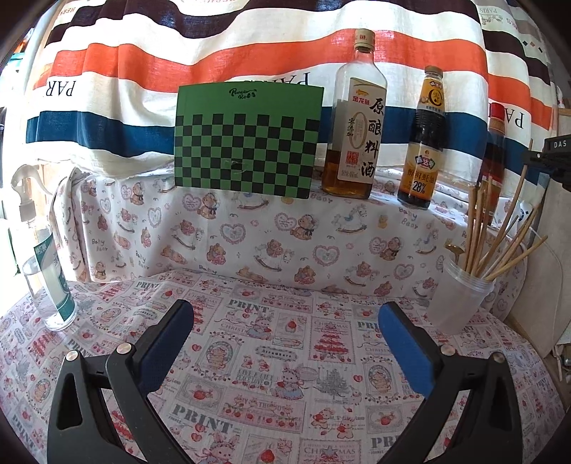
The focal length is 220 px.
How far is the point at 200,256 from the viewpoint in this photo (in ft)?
1.021

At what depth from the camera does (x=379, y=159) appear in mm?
320

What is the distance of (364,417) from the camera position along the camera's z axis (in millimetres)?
142

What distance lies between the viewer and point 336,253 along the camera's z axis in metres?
0.296

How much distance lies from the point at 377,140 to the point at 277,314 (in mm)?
264

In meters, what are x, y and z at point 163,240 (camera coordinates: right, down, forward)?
(-0.186, 0.003, 0.304)

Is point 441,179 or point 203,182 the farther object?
point 441,179

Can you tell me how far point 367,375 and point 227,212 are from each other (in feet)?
0.857

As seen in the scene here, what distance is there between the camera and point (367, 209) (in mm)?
268

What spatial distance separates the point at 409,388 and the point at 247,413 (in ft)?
0.557

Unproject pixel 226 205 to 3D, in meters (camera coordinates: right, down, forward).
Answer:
(-0.075, -0.043, 0.278)

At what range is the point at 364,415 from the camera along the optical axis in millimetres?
145

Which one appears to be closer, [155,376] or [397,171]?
[155,376]

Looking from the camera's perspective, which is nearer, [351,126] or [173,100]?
[351,126]

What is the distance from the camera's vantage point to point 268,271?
31.0 cm

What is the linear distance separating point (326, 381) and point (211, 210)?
0.822 ft

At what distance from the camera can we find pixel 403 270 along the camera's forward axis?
30.3 centimetres

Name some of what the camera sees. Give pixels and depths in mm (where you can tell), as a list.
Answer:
- frosted plastic cup [459,303]: 222 mm
- clear spray bottle [43,271]
- printed tablecloth [271,357]: 207 mm
- dark sauce bottle [427,143]: 254 mm
- cooking-wine bottle [353,129]: 238 mm
- green checked box [246,143]: 224 mm
